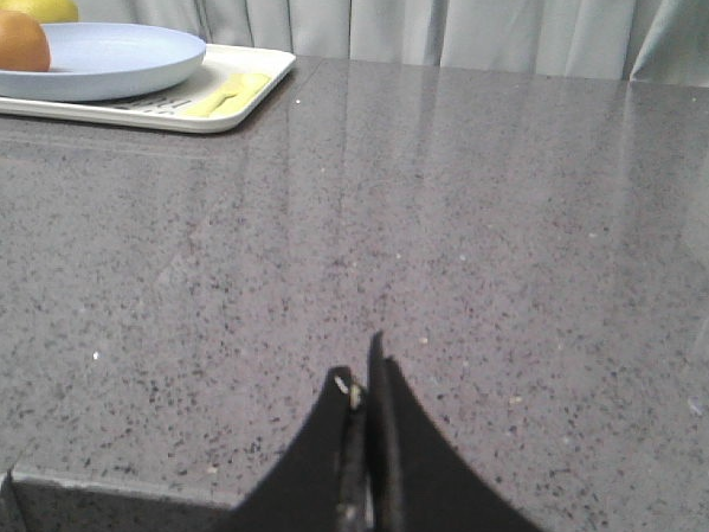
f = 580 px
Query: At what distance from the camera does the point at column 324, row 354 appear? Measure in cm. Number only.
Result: 23.8
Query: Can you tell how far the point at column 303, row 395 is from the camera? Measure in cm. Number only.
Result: 21.8
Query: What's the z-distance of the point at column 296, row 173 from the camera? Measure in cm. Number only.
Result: 39.8
